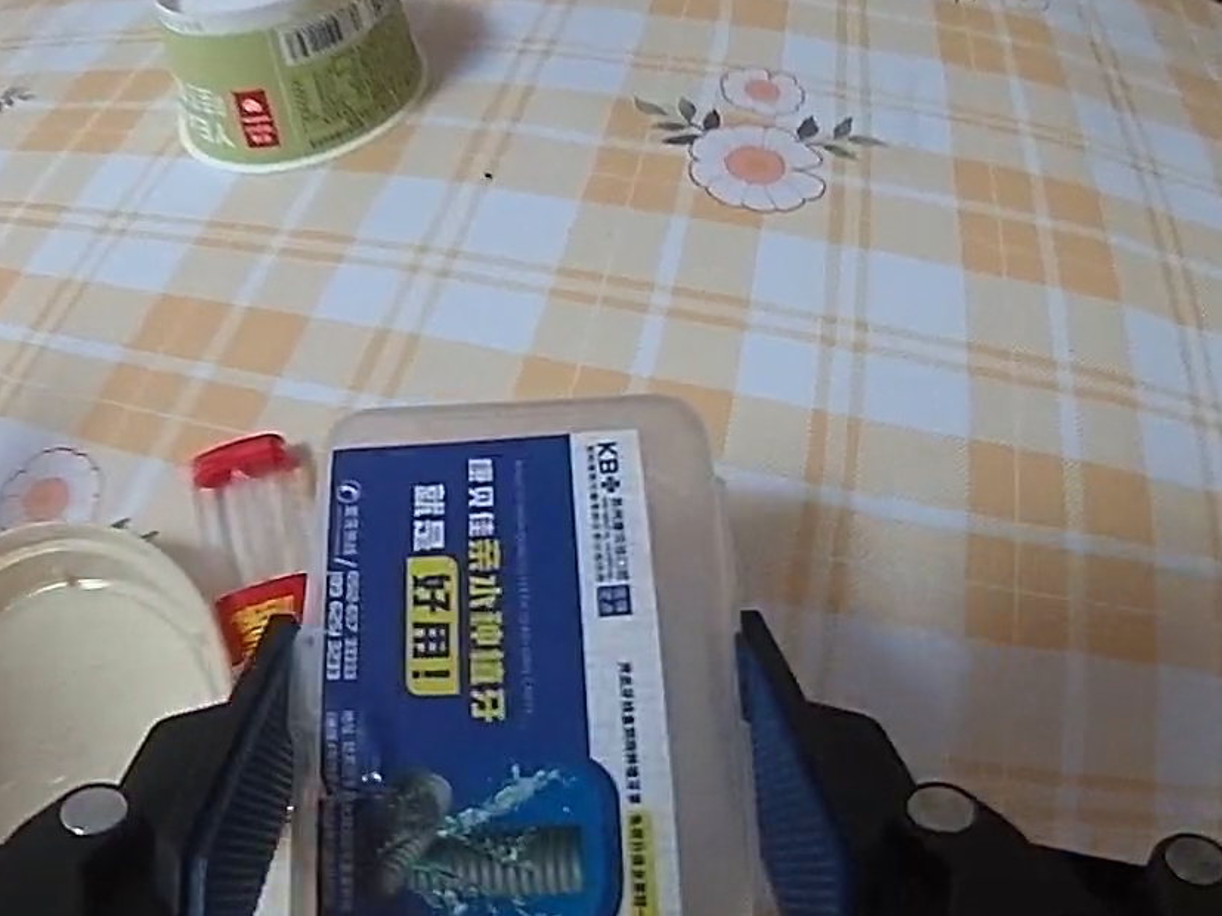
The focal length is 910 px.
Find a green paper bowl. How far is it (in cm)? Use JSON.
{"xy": [296, 43], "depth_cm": 23.7}
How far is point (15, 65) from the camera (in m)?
0.332
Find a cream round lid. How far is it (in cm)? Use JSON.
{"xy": [59, 678], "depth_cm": 17.5}
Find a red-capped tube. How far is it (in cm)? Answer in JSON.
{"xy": [251, 516], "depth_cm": 19.5}
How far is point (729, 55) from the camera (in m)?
0.283
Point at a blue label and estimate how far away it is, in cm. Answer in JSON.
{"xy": [517, 693], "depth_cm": 10.2}
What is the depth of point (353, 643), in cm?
10.7
